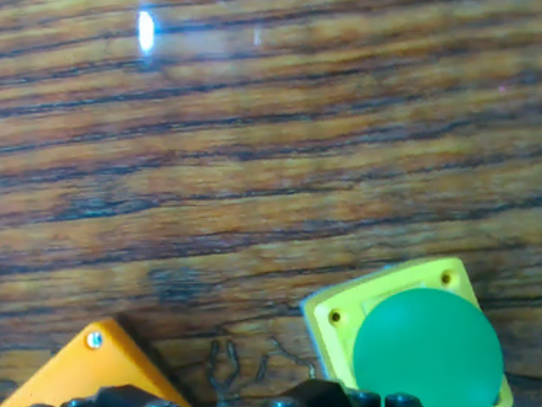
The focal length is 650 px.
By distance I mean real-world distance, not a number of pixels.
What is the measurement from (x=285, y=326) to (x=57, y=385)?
12.4 centimetres

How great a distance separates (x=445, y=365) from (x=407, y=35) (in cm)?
18.9

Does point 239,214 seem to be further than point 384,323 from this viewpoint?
Yes

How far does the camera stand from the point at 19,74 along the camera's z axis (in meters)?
0.36

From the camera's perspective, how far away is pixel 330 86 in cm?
36.7

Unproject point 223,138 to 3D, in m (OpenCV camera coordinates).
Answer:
(-0.026, -0.036, 0.361)

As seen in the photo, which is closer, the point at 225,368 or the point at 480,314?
the point at 480,314

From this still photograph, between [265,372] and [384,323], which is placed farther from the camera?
[265,372]

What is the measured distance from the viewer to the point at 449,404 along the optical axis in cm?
27.0

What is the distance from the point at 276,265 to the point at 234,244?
2.5 centimetres

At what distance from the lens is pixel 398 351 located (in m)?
0.27

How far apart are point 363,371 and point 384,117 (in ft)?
0.50

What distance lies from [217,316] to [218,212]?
5.6 centimetres

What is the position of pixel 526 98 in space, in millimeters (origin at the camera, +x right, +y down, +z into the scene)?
(140, -58, 372)

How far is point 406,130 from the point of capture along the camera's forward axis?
1.203 ft

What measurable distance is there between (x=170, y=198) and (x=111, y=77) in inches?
2.96

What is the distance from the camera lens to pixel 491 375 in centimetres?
27.2

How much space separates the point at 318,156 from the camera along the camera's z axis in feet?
1.19

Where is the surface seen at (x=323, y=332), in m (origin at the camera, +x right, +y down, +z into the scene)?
(0.023, 0.056, 0.287)

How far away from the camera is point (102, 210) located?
1.158ft

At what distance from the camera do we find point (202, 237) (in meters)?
0.35
